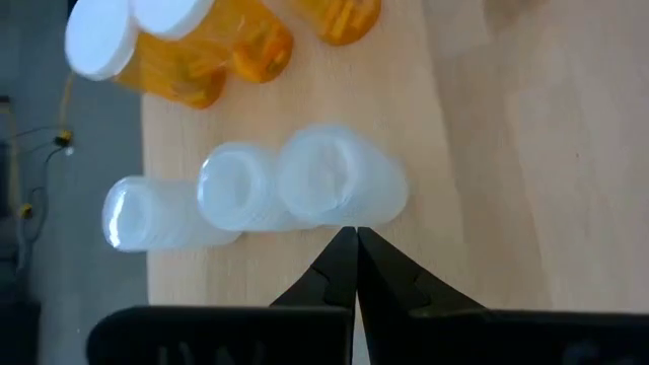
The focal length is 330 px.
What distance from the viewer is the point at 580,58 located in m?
0.247

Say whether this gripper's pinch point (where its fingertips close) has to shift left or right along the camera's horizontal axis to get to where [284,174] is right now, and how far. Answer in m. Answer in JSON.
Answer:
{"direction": "left", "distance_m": 0.024}

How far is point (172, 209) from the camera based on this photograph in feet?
0.449

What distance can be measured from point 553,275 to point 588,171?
0.080 meters

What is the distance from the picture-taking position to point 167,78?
17.5 cm

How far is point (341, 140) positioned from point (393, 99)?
69 mm

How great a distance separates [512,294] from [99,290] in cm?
199.8

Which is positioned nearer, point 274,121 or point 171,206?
point 171,206

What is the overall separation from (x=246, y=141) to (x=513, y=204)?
20.7 cm

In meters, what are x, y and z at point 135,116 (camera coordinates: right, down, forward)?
(-0.998, -0.365, 1.693)

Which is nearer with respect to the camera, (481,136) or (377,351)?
(377,351)

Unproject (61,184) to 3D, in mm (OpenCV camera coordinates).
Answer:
(-1583, -13, 1931)

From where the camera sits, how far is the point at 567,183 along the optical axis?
0.242 m

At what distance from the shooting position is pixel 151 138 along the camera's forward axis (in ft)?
0.725

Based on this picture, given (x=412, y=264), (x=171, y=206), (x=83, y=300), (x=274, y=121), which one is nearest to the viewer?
(x=412, y=264)

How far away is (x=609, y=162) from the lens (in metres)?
0.232

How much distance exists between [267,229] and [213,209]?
0.020 metres

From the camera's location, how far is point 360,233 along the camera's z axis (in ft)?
0.321

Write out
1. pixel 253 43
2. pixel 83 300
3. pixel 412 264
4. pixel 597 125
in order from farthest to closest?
pixel 83 300, pixel 597 125, pixel 253 43, pixel 412 264

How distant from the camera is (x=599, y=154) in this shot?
236 mm

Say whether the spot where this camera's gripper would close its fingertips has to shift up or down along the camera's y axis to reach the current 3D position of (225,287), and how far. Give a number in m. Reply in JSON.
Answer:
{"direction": "down", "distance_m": 0.038}

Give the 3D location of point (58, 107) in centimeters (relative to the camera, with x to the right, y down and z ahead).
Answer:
(-161.4, -47.0, 194.7)

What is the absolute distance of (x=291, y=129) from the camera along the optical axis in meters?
0.177

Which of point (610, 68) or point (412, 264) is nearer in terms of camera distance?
point (412, 264)

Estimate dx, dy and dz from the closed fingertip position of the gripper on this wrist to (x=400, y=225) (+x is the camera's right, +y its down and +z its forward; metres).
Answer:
(0.022, -0.001, 0.037)

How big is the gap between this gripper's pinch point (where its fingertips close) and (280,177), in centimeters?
3.4

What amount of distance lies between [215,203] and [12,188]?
9.308ft
